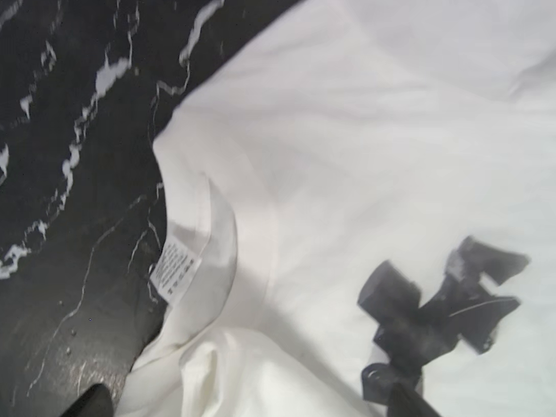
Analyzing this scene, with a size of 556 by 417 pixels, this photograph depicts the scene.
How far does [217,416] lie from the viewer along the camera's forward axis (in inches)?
6.21

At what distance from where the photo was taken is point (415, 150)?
0.25m

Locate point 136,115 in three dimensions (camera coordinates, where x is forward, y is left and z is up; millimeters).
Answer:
(215, 92, 56)

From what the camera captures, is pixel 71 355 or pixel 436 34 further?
pixel 436 34

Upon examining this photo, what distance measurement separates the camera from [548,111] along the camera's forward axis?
11.05 inches

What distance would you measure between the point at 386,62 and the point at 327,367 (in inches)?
7.97

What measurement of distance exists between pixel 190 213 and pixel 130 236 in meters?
0.04

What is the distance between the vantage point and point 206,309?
21.3 cm

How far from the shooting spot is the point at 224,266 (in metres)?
0.22

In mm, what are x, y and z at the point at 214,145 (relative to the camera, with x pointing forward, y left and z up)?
(216, 41, 37)

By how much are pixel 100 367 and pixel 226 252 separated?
0.10m

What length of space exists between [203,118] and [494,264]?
23.0 centimetres

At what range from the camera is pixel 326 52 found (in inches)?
9.50

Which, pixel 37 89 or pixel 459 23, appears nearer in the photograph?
pixel 37 89

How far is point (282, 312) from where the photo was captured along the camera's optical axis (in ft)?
0.75

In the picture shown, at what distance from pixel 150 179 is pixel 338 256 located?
0.13m

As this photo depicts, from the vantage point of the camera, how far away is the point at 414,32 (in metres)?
0.26

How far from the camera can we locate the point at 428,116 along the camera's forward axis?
257 millimetres

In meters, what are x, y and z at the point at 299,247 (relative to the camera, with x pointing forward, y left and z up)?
(0.232, -0.013, -0.024)

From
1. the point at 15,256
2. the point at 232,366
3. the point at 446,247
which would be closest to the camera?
the point at 232,366

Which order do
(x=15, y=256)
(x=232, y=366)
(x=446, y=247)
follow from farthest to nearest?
1. (x=446, y=247)
2. (x=15, y=256)
3. (x=232, y=366)

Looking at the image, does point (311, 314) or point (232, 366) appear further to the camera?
point (311, 314)

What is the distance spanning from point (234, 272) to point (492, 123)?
21.6cm
